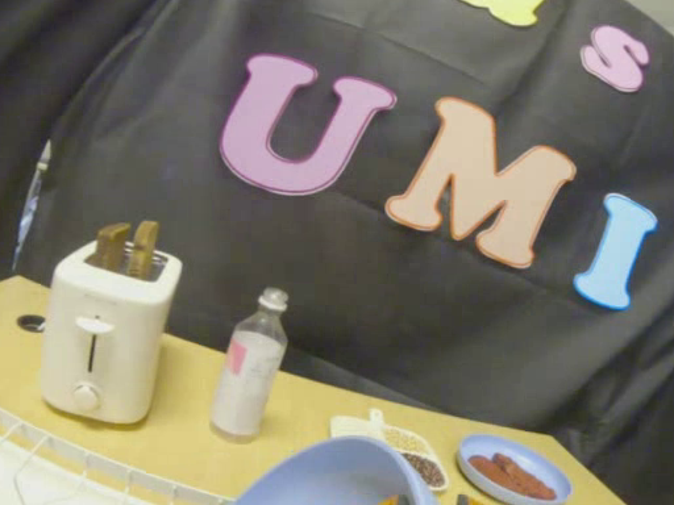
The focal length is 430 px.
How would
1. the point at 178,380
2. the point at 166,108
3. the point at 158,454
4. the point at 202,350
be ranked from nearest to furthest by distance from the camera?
the point at 158,454 → the point at 178,380 → the point at 202,350 → the point at 166,108

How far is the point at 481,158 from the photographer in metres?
0.803

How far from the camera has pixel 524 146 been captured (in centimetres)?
81.1

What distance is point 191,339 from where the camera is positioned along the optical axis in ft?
2.609

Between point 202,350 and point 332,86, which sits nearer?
point 202,350

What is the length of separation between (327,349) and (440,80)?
0.653m

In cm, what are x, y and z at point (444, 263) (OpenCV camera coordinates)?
(20.5, 2.3, 81.2)

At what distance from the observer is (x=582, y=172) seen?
32.49 inches

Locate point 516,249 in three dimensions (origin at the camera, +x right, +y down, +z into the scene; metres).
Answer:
(0.355, -0.016, 0.812)

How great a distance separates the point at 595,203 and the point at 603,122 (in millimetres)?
233

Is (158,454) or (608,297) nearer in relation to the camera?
(158,454)

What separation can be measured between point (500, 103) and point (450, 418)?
72.1cm

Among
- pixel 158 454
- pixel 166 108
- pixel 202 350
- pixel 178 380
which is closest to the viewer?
pixel 158 454

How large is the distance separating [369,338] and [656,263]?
0.726 metres

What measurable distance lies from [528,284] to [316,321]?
43.7 centimetres

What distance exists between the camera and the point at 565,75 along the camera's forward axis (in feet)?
2.674

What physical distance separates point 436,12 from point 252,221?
64.1 centimetres

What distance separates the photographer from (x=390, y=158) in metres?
0.795

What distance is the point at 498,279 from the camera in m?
0.811

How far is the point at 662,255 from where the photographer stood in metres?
0.840

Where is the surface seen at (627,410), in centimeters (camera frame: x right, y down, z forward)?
(68.2, 41.8, 78.6)

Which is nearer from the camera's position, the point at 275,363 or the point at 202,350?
the point at 275,363

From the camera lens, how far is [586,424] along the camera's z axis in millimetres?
803
